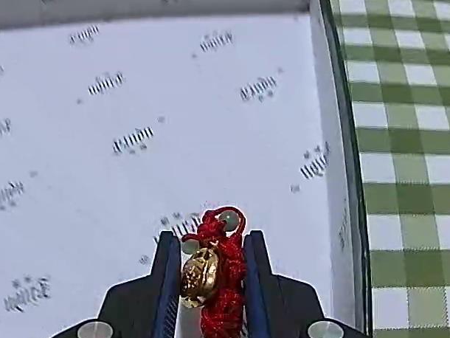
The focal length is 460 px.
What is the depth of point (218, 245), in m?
0.122
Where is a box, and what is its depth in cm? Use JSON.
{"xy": [62, 119], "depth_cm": 20.3}
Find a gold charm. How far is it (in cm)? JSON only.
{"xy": [201, 268], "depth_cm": 11.6}
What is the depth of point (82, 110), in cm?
20.5
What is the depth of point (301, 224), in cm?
15.4
